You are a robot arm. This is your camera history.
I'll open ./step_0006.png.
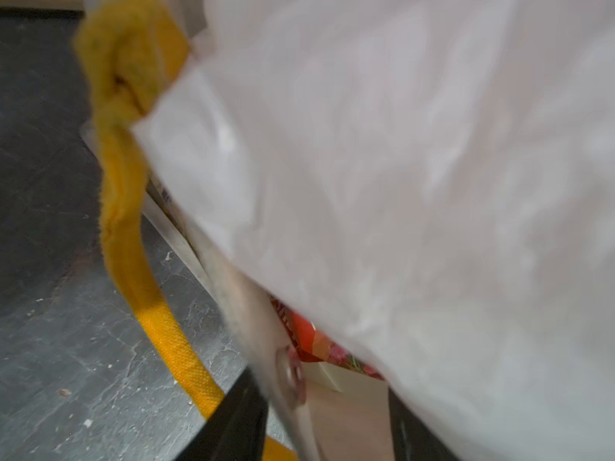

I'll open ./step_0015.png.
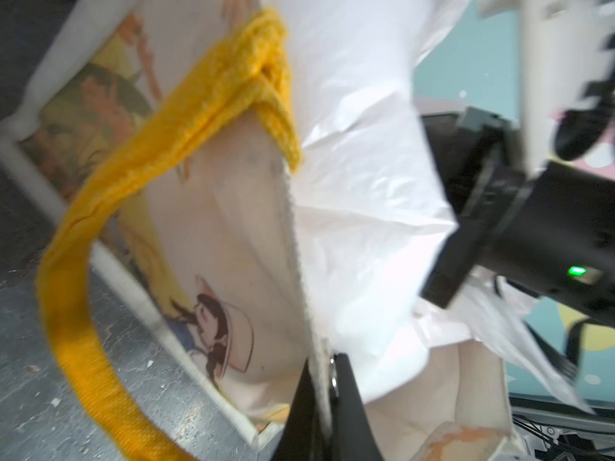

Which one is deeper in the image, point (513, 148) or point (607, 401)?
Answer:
Point (607, 401).
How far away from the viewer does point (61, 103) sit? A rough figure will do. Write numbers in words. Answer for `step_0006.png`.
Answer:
Two hundred nineteen millimetres.
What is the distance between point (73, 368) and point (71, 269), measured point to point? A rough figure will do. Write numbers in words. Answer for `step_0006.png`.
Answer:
Sixty-four millimetres.
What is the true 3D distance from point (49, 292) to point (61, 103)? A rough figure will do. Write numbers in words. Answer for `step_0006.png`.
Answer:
One hundred thirty-eight millimetres.
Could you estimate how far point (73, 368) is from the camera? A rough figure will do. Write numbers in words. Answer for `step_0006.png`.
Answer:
One hundred ninety-three millimetres.
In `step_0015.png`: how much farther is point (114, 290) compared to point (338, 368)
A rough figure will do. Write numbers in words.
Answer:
One hundred thirty-two millimetres.
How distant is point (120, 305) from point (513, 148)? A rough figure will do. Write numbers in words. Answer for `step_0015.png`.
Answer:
Two hundred seventy-two millimetres.
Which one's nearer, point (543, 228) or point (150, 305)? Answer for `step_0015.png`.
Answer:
Point (543, 228).
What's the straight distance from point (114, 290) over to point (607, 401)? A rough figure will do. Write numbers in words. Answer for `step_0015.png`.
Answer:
Seven hundred seventy-one millimetres.
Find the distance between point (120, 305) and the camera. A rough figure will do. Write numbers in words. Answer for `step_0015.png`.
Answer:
Two hundred sixteen millimetres.
